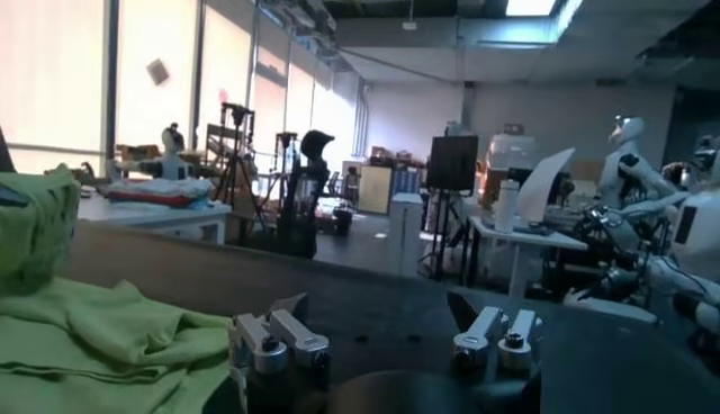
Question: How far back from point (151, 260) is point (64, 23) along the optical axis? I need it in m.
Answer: 2.68

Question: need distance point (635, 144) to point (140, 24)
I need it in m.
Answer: 4.85

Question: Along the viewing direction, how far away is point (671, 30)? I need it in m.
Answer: 5.21

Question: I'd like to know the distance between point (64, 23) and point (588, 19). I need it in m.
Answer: 5.90

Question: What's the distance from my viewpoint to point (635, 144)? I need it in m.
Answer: 2.52

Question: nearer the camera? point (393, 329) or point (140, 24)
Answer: point (393, 329)

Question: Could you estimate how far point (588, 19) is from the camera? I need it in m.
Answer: 4.79

